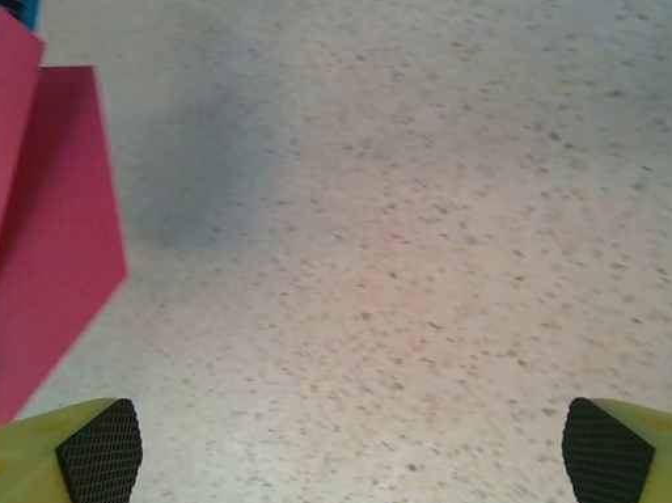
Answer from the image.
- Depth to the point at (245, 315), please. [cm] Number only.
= 32.2
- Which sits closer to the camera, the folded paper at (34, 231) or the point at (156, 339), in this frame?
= folded paper at (34, 231)
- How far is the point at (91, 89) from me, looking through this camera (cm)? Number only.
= 22.5
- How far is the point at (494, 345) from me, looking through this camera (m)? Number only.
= 0.222
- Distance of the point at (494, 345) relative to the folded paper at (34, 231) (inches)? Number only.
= 7.9
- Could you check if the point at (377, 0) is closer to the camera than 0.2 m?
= Nope
